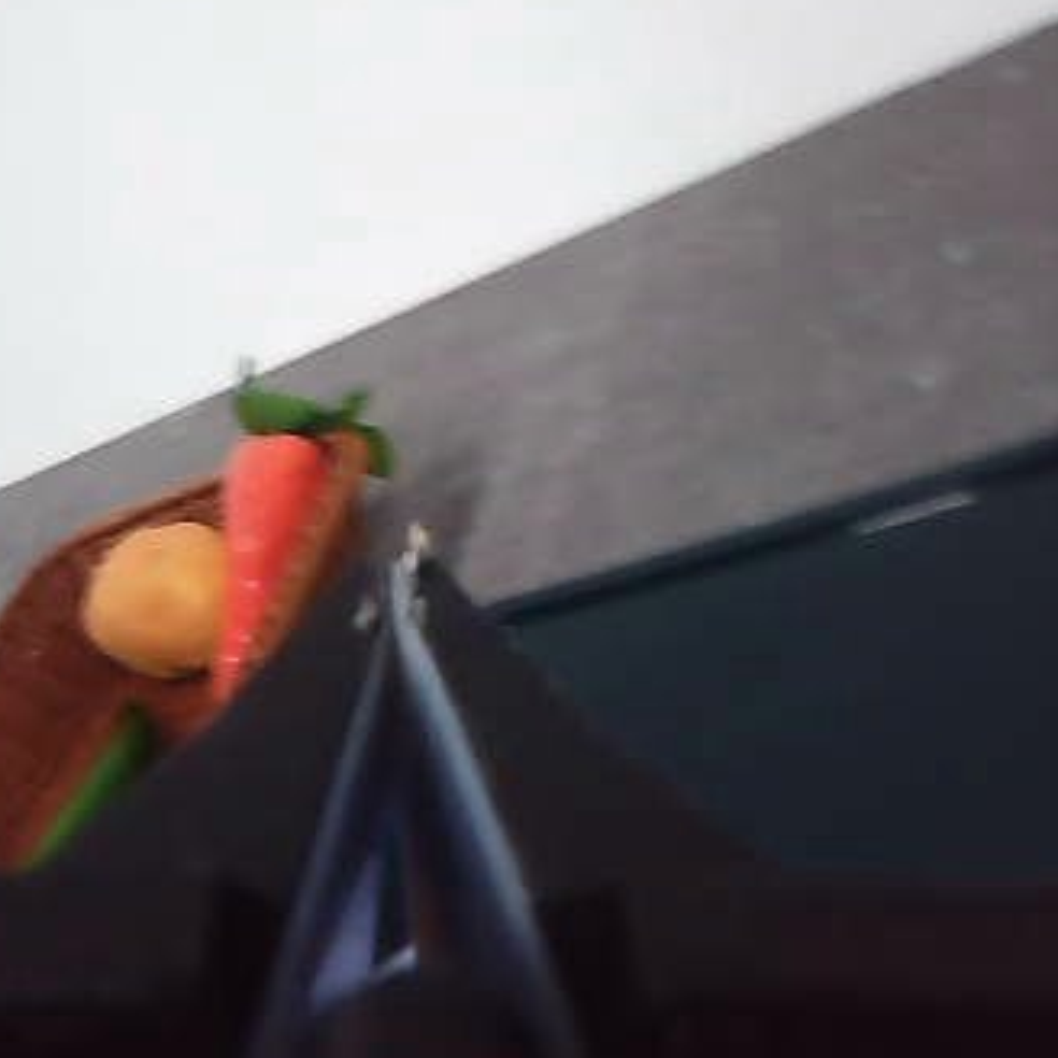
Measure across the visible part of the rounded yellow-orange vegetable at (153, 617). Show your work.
True size ≈ 6.1 cm
Edges: (153, 527), (153, 675)
Size in pixels = 675 - 527 = 148 px
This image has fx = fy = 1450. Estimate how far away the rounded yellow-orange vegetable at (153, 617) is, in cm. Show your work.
Depth = focal length × true size / size in pixels = 1450 × 6.1 / 148 = 59.8 cm
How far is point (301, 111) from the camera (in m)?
0.812
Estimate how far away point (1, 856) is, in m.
0.583
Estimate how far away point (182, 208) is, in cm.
86.2
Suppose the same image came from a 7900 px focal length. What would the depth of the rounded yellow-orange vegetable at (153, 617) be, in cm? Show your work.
Depth = focal length × true size / size in pixels = 7900 × 6.1 / 148 = 325.6 cm
